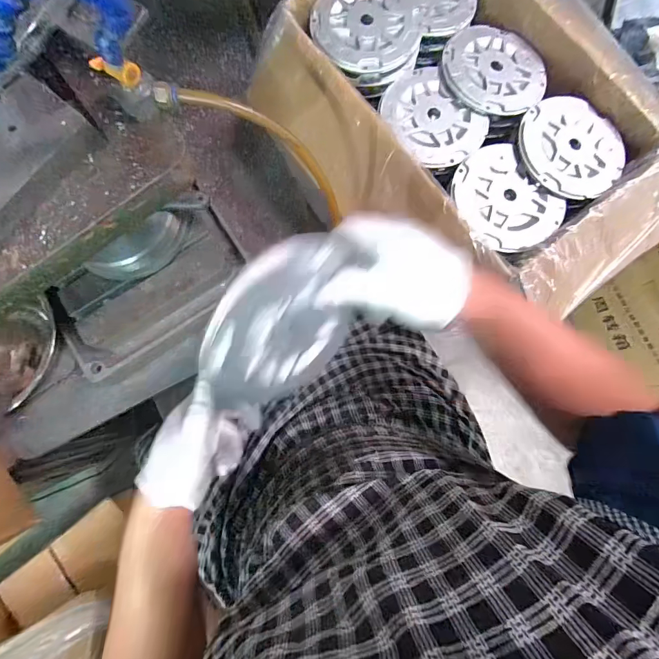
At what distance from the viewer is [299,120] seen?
0.506 meters

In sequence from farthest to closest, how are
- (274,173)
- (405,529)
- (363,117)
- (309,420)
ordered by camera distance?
(274,173) → (309,420) → (363,117) → (405,529)

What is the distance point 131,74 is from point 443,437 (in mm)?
488

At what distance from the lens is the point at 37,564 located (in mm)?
698

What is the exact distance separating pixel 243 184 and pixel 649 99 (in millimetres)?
585

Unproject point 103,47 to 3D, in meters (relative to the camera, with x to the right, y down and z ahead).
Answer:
(-0.162, -0.203, 0.275)

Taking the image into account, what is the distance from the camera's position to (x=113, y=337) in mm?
570

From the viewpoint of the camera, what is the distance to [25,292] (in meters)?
0.340

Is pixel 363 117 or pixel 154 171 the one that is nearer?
pixel 154 171

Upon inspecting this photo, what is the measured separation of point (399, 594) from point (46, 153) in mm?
408

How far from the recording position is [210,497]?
0.521 m

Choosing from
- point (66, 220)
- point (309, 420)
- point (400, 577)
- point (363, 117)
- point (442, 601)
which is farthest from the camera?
point (309, 420)

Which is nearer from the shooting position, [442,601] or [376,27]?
[442,601]

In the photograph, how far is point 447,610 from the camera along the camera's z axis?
0.615 feet

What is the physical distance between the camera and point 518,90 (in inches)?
19.09

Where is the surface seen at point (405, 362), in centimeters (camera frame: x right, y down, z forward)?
(11.5, 4.9, 57.6)

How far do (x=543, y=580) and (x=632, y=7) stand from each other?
3.330 feet

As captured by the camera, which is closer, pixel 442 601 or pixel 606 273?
pixel 442 601

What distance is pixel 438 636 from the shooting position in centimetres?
17.8

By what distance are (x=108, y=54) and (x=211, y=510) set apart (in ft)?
1.640

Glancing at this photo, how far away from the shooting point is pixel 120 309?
0.568m

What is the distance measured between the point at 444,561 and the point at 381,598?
1.58 inches

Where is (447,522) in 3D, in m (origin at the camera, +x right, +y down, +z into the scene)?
(0.073, 0.120, 0.239)
